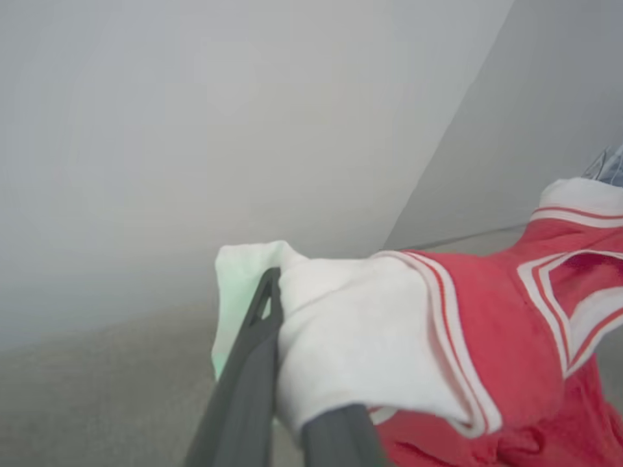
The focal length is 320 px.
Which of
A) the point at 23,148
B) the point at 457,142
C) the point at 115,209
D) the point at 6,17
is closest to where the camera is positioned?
the point at 6,17

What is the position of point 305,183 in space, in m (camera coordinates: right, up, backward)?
(-0.008, 0.072, -0.456)

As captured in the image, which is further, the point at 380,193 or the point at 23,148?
the point at 380,193

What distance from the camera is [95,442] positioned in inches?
8.49

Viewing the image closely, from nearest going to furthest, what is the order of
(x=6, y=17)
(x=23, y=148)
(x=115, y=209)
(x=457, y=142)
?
1. (x=6, y=17)
2. (x=23, y=148)
3. (x=115, y=209)
4. (x=457, y=142)

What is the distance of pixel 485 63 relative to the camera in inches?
17.98

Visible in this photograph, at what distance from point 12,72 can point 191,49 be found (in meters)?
0.144

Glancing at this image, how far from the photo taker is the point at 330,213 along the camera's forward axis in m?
0.522

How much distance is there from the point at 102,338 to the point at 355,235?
42.7 cm

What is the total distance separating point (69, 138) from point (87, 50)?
3.31 inches

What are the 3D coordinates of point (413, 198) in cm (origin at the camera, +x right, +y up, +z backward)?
(18.7, 6.6, -59.9)

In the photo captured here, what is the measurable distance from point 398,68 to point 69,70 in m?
0.354

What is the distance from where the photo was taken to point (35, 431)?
8.24 inches

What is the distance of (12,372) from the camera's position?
234 mm

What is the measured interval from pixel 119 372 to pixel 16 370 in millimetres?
80

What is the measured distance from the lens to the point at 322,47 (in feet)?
1.107

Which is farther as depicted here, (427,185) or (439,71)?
(427,185)

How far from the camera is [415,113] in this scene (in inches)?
18.19

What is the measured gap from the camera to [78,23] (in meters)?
0.226

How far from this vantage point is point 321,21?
1.046 ft

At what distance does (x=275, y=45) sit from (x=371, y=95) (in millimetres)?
147

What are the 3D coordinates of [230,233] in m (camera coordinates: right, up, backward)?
(-0.116, 0.000, -0.454)

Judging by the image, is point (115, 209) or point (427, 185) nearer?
point (115, 209)
